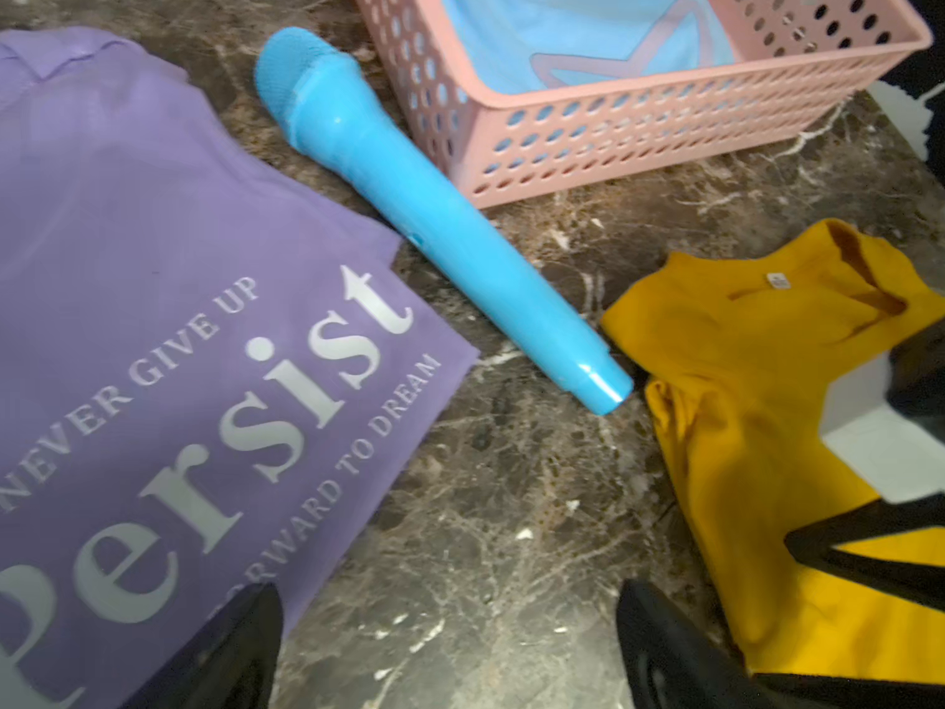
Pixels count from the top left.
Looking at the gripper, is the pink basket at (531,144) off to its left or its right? That's right.
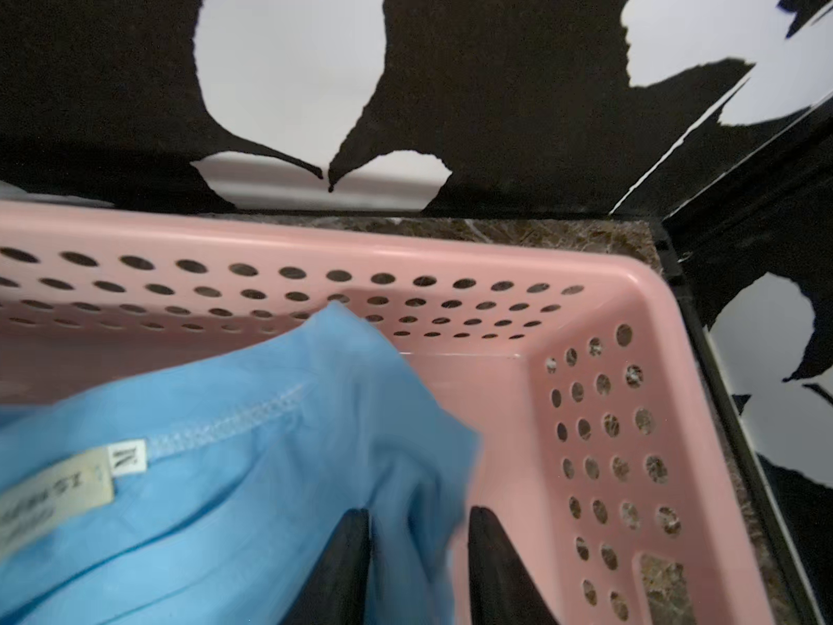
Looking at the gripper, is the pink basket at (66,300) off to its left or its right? That's left.
